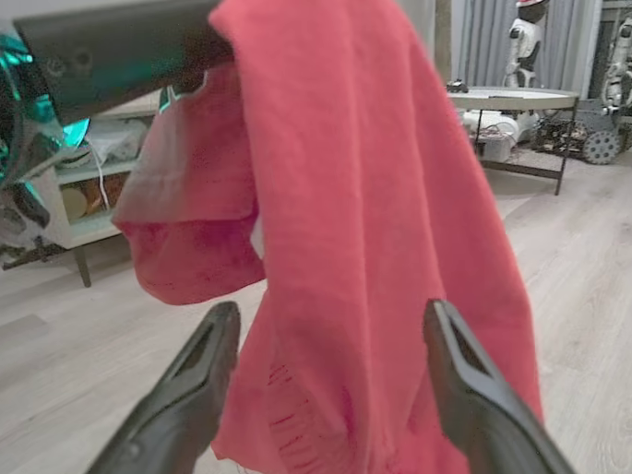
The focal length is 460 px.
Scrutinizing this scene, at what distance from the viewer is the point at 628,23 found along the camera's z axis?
262.5 cm

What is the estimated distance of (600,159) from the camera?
108.72 inches

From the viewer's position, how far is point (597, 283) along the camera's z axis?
4.382ft

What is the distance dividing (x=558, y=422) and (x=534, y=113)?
286.3cm

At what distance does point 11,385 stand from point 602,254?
1.701 meters

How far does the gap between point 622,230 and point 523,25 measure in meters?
1.859

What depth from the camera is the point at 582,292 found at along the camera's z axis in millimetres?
1284

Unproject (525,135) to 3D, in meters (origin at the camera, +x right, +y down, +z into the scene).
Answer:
(1.480, -0.716, 3.224)

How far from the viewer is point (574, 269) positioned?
1.424 meters

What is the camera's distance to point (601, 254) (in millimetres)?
1514

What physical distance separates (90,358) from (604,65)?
3592 millimetres

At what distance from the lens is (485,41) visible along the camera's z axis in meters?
3.325

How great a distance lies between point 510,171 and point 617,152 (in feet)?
2.549

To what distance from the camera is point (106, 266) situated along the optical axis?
1.534 m

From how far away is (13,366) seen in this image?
1043mm

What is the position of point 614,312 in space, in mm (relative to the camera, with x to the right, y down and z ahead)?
(783, 197, 1183)

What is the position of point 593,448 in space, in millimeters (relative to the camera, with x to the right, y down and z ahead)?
(478, 364, 773)

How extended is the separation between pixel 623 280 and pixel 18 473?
154.1 cm
